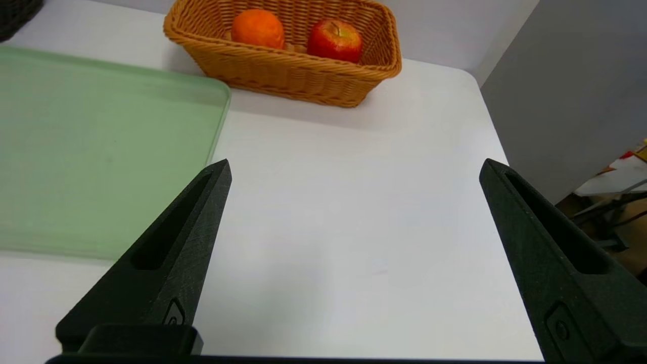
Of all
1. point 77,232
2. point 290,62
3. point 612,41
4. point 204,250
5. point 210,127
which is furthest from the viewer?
point 612,41

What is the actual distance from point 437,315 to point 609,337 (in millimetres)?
282

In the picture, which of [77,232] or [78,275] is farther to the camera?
[77,232]

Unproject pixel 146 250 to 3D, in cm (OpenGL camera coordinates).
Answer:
(-4.4, -1.6, -7.9)

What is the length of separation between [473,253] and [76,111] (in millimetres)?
494

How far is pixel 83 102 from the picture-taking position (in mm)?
398

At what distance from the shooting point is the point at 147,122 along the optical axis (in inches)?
15.62

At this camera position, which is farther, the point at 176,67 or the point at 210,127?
the point at 176,67

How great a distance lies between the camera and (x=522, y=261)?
9.1 centimetres

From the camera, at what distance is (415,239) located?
0.37 m

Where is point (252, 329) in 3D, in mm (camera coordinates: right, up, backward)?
(-64, -126, -284)

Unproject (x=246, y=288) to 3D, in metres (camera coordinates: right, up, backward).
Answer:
(-0.074, -0.097, -0.304)

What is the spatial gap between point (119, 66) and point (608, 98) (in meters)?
0.86

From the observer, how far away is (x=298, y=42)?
537 mm

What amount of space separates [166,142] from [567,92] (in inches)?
29.30

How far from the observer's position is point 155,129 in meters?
0.39

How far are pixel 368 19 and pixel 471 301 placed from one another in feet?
1.41

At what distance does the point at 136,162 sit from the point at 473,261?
1.283 feet

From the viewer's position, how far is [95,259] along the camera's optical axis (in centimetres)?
29.5

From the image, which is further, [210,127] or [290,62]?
[210,127]

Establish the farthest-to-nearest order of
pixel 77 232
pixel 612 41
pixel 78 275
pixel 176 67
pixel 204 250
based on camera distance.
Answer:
pixel 612 41 → pixel 176 67 → pixel 77 232 → pixel 78 275 → pixel 204 250

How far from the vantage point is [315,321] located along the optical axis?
297mm

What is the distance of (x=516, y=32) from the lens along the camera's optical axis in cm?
57.8
